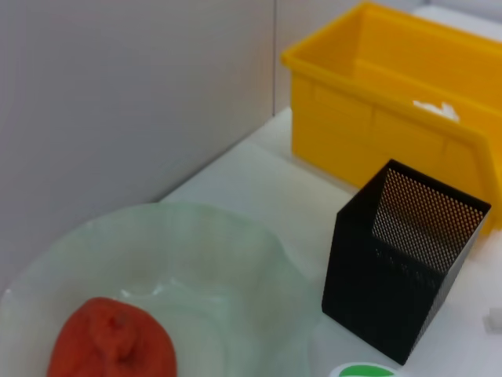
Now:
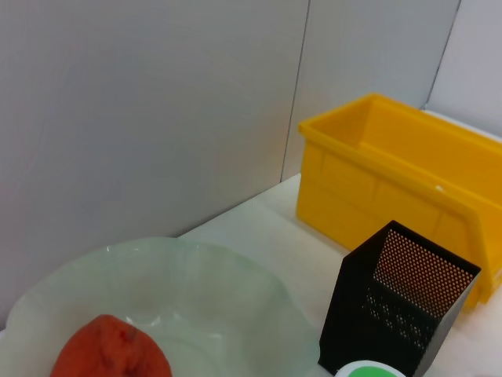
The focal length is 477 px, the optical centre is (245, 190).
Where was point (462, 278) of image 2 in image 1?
[471, 216]
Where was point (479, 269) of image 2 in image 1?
[490, 205]
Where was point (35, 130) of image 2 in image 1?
out of view
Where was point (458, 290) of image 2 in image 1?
[467, 228]
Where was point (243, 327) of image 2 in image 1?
[243, 286]
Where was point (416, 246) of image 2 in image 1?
[418, 185]
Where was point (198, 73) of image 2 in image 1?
[156, 14]
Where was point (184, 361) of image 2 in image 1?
[187, 328]
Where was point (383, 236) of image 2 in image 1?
[382, 178]
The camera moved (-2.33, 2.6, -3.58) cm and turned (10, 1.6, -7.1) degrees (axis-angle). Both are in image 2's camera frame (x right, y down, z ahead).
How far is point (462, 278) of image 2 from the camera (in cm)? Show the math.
Match in image 1: (471, 216)
Lens distortion: small
Corrected for the turn = (471, 216) rotated by (-10, -1.6, 7.1) degrees = (451, 328)
Disparity in y = 328 - 278 = 50 px
Pixels from centre = 328 - 190 = 138 px
Depth = (focal length * move down - pixels from centre * move ahead) / disparity = (477 * 2.6 - 138 * (-3.58)) / 50 = (1240.2 - (-494.04)) / 50 = 1734.24 / 50 = 34.7 cm
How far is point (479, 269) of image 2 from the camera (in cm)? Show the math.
Match in image 1: (490, 205)
Lens distortion: small
Corrected for the turn = (490, 205) rotated by (-10, -1.6, 7.1) degrees = (471, 319)
Disparity in y = 319 - 269 = 50 px
Pixels from centre = 319 - 190 = 129 px
Depth = (focal length * move down - pixels from centre * move ahead) / disparity = (477 * 2.6 - 129 * (-3.58)) / 50 = (1240.2 - (-461.82)) / 50 = 1702.02 / 50 = 34.0 cm
